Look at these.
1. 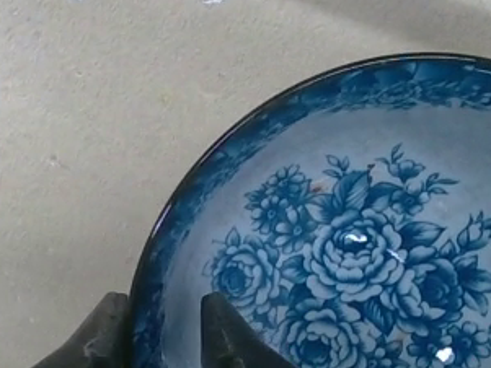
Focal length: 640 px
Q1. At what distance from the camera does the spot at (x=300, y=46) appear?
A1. About 0.179 meters.

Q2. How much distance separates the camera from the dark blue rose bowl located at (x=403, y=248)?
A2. About 0.158 meters.

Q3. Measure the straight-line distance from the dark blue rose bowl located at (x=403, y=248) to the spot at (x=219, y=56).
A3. About 0.069 meters.

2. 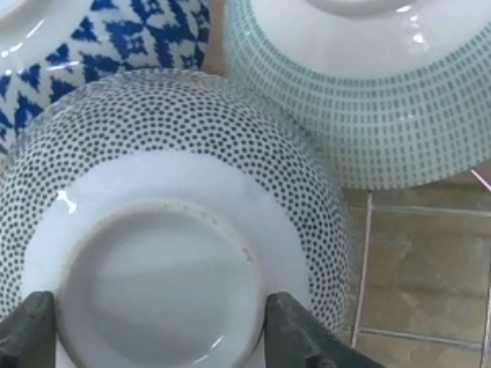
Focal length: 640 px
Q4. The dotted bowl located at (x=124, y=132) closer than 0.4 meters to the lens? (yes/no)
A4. Yes.

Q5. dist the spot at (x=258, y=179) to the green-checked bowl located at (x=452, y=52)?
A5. About 0.065 meters.

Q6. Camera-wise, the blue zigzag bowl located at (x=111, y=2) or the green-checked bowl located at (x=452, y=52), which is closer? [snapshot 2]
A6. The green-checked bowl.

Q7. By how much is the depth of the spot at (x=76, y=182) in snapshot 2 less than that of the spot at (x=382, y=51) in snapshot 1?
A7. 0.031 meters.

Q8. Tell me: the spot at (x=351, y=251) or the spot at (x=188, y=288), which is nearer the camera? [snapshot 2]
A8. The spot at (x=188, y=288).

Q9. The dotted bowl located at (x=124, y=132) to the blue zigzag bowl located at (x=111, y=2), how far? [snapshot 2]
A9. About 0.077 meters.

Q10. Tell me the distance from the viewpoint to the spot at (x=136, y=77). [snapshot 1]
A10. About 0.172 meters.

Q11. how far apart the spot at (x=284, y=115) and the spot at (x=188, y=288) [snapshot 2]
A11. About 0.060 meters.

